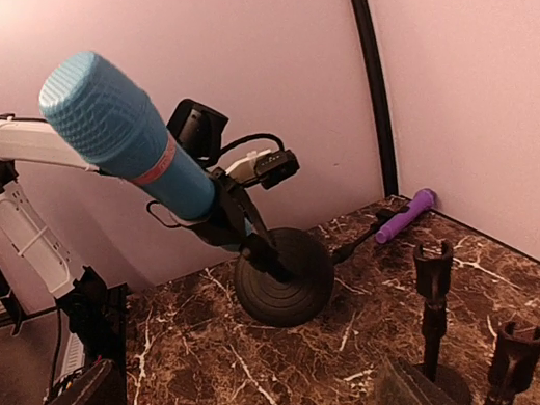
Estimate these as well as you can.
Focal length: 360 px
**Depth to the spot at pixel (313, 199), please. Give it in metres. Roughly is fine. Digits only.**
0.87

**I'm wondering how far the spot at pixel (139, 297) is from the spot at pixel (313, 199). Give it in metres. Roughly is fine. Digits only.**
0.47

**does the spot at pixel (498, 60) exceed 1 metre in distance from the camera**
No

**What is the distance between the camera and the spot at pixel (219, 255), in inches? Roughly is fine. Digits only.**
33

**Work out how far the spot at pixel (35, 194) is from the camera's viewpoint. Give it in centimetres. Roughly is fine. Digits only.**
64

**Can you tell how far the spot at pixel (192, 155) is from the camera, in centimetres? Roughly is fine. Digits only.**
45

